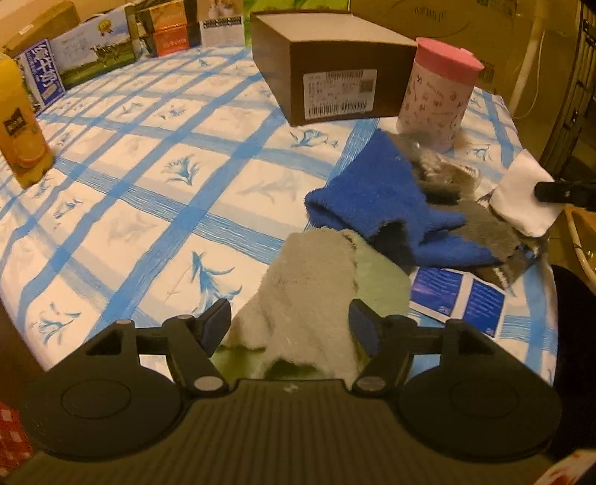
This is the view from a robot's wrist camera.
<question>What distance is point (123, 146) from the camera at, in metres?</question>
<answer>0.340 m</answer>
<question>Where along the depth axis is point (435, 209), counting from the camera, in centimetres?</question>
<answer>24.6 cm</answer>
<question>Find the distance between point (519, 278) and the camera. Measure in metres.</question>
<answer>0.207 m</answer>
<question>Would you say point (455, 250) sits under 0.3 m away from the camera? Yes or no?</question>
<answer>yes</answer>
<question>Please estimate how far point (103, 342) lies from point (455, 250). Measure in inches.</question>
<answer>9.5 in</answer>
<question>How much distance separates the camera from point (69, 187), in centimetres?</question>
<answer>29.2 cm</answer>
